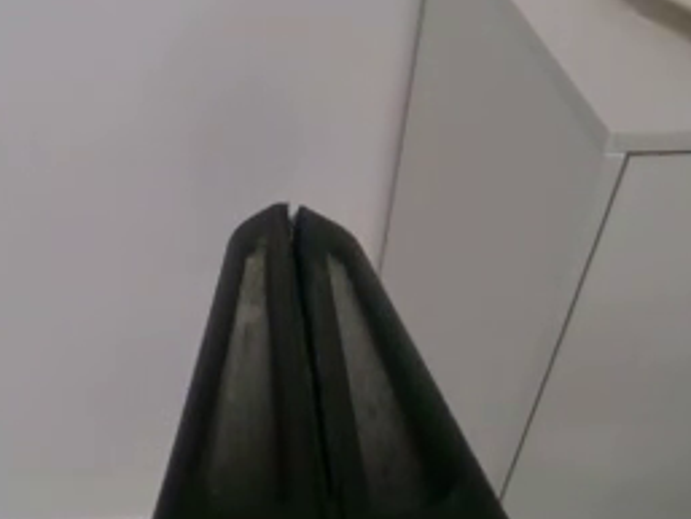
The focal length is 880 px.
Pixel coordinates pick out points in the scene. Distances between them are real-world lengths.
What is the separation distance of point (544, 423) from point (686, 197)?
146 millimetres

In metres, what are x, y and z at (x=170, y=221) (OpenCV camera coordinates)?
(-0.142, -0.030, 0.699)

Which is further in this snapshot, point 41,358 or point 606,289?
point 41,358

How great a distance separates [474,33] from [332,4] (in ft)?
0.41

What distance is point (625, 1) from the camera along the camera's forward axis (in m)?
0.46

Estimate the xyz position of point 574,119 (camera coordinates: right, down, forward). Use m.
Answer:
(0.096, -0.060, 0.397)

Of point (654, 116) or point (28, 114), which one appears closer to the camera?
point (654, 116)

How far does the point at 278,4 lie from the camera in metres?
0.60

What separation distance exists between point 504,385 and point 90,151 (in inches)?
13.71

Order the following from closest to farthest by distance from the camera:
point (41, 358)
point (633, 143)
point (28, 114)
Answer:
point (633, 143), point (28, 114), point (41, 358)

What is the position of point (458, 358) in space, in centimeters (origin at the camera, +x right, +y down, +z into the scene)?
(6.8, 6.3, 56.8)

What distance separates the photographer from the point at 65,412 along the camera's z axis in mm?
835

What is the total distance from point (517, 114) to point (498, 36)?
0.162 feet

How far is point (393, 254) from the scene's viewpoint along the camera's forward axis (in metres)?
0.71

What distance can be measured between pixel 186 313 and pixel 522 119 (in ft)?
1.32

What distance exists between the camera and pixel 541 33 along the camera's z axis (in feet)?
1.41

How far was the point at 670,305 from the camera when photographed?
420 millimetres

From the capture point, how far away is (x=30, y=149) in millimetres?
632

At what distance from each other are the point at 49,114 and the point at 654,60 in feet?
1.33

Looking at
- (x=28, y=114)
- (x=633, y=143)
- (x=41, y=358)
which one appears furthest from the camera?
(x=41, y=358)

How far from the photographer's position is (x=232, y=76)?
0.62 metres

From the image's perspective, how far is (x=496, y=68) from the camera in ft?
1.60
